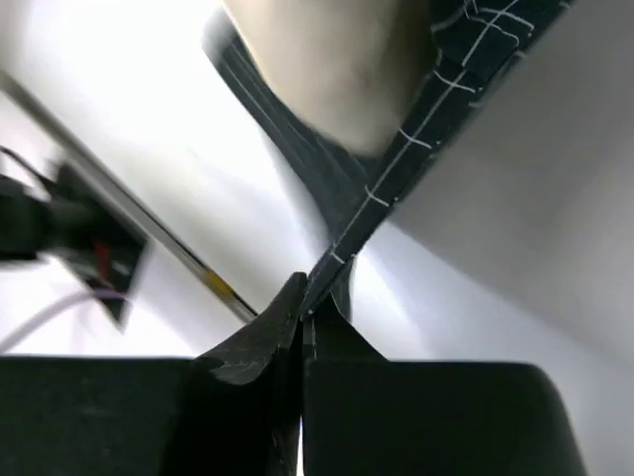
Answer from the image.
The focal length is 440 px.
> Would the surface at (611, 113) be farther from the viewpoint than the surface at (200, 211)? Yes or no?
No.
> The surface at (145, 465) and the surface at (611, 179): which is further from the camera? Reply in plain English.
That would be the surface at (611, 179).
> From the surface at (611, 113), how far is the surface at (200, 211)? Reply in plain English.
roughly 34.0 centimeters
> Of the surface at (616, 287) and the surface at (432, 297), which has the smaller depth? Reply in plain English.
The surface at (616, 287) is in front.
